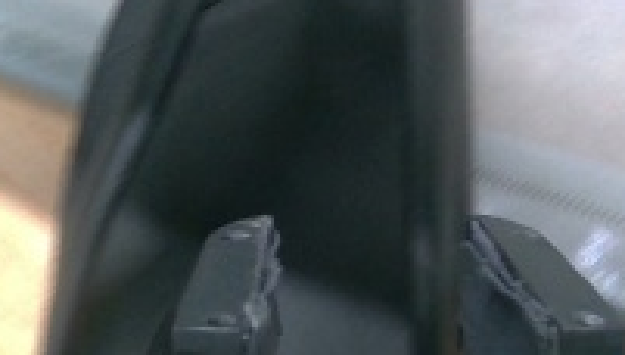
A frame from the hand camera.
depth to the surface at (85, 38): 0.26 meters
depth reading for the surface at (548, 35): 0.22 meters
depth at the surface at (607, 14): 0.22 meters
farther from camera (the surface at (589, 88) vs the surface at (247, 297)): the surface at (589, 88)
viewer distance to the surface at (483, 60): 0.22 meters
